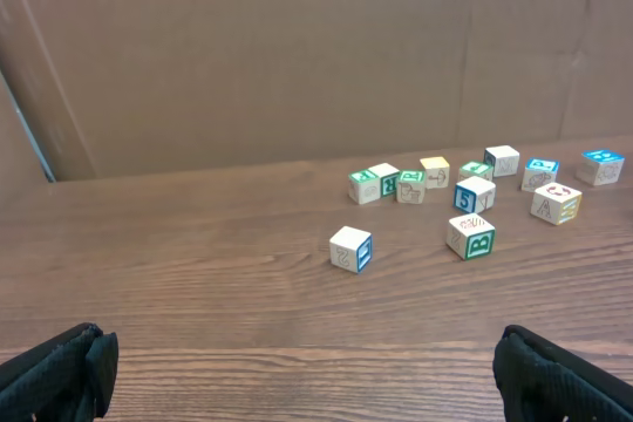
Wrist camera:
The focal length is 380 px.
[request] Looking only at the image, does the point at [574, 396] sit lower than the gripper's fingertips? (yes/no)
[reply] Yes
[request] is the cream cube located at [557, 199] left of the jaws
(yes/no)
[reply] No
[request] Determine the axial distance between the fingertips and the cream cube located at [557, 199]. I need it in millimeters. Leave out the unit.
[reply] 279
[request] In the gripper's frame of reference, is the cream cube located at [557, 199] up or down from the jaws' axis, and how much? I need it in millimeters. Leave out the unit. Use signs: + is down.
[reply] 85
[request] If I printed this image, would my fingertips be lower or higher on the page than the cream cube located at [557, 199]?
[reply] Lower
